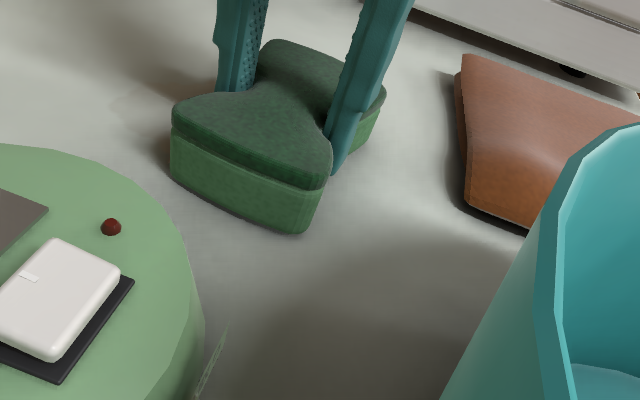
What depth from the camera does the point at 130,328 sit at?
0.355 ft

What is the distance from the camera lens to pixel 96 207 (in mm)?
130

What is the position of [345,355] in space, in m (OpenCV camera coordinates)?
(0.009, 0.052, 0.163)

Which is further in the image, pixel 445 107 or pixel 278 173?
pixel 445 107

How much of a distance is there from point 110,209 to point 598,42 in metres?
0.38

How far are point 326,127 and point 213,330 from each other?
0.09m

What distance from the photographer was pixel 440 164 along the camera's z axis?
0.26 meters

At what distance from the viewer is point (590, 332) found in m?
0.17

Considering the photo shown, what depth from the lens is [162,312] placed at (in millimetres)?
115

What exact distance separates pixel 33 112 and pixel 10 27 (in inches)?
2.88

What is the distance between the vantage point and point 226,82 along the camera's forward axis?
0.21m

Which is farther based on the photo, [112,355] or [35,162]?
[35,162]

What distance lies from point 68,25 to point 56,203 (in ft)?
0.59

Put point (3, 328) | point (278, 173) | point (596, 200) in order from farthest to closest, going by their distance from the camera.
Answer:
point (278, 173) > point (596, 200) > point (3, 328)

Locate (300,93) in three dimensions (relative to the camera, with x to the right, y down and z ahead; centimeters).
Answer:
(-0.9, -4.6, 21.2)

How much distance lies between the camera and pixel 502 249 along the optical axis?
22.5 cm

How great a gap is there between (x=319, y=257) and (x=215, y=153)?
57 mm

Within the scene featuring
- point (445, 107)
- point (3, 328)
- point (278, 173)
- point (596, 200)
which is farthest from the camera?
point (445, 107)

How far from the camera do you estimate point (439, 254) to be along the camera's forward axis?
211 mm

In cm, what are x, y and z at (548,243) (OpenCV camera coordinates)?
(3.3, 0.6, 6.9)

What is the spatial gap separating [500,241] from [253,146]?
0.416ft

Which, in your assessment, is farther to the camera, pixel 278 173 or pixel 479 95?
pixel 479 95

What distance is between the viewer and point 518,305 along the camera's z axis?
6.8 centimetres
